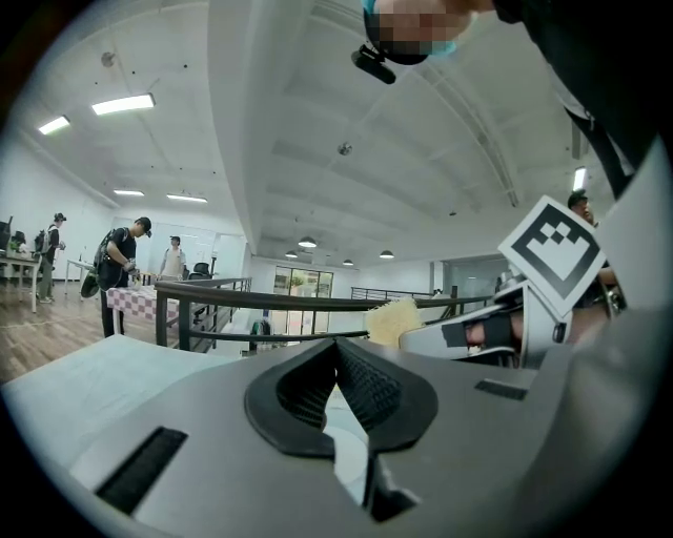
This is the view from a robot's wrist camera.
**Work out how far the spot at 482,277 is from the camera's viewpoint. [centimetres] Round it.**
approximately 418 centimetres

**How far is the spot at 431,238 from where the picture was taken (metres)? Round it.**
approximately 4.81 metres

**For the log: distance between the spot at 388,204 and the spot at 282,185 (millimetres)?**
approximately 2830 millimetres

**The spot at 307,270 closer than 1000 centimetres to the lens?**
yes

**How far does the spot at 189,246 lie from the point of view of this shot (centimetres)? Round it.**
approximately 346 centimetres

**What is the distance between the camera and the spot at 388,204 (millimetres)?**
approximately 4119 millimetres

